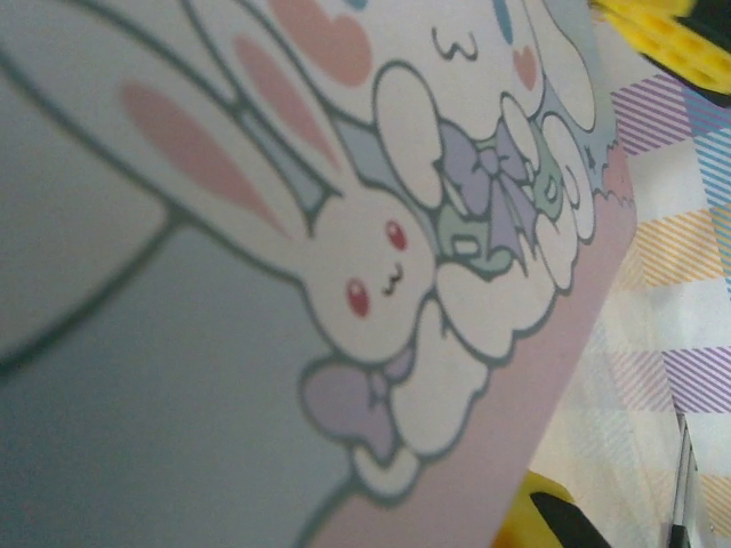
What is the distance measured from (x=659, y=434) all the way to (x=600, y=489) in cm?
23.0

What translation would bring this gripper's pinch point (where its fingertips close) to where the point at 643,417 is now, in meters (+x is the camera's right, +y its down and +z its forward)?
(0.263, 0.096, 0.319)

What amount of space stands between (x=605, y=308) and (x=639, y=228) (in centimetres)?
28.8

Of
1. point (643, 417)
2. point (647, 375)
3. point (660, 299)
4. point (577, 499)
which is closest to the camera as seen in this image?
point (577, 499)

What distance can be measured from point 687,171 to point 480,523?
647 millimetres

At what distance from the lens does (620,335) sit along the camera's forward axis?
39.6 cm

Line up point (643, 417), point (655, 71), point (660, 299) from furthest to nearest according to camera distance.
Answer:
point (660, 299)
point (655, 71)
point (643, 417)

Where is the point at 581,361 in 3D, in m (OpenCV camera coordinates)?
(0.149, 0.058, 0.299)

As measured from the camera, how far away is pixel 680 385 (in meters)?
0.59

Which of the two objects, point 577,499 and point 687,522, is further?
point 687,522

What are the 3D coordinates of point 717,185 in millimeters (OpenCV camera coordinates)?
(432, -108, 534)

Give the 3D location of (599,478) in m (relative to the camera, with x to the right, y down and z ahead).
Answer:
(0.154, 0.130, 0.284)

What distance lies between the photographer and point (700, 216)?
0.55 m

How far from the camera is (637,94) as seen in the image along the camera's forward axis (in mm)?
565

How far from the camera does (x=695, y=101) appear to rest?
532 millimetres

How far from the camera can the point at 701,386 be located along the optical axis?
0.58 m

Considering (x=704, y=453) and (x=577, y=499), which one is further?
(x=704, y=453)

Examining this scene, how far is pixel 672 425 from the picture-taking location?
1.701 feet

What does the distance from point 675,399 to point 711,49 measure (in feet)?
1.99

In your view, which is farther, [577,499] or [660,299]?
[660,299]

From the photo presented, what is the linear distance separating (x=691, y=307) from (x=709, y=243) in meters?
0.08

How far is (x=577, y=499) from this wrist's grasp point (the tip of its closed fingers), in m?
0.22

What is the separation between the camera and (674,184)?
22.01 inches

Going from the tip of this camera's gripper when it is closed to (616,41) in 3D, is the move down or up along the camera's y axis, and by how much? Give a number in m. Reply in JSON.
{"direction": "up", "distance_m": 0.335}

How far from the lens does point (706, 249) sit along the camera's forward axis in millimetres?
551

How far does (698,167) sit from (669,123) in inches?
2.50
